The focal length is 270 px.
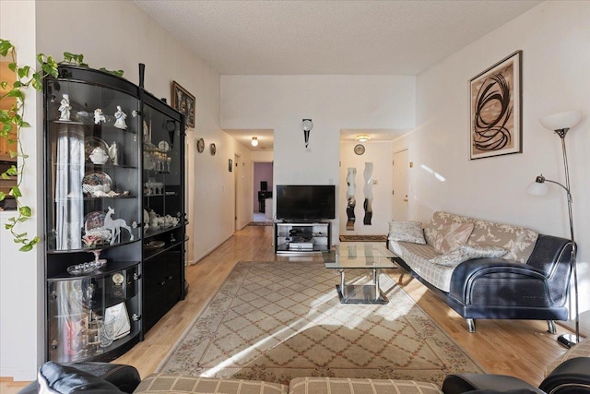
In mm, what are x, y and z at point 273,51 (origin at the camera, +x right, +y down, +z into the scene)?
(-336, -2262, 4168)

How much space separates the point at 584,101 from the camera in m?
2.34

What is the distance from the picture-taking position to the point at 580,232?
7.70ft

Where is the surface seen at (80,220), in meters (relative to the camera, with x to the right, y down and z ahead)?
(-1.51, 0.17, 1.89)

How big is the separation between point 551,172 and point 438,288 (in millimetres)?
1573

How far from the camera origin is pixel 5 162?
12.9 ft

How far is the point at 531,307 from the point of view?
2264 mm

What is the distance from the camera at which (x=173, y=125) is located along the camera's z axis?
290 cm

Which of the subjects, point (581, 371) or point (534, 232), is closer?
point (581, 371)

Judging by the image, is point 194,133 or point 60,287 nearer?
point 60,287

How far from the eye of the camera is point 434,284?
271 cm

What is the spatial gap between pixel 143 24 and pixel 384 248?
403 cm

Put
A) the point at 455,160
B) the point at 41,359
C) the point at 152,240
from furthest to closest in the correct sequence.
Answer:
1. the point at 455,160
2. the point at 152,240
3. the point at 41,359

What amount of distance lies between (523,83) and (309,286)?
332 centimetres

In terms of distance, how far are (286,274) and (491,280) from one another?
240 cm

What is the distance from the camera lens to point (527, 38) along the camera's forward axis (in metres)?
2.88

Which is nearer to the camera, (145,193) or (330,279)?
(145,193)

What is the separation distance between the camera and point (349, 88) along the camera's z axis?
17.2 feet

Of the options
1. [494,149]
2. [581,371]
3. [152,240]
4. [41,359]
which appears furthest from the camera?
[494,149]

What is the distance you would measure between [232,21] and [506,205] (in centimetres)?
394

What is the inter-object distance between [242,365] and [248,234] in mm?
5126

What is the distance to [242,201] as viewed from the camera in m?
8.12

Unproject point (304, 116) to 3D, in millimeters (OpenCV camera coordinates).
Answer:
(190, -1577, 5277)
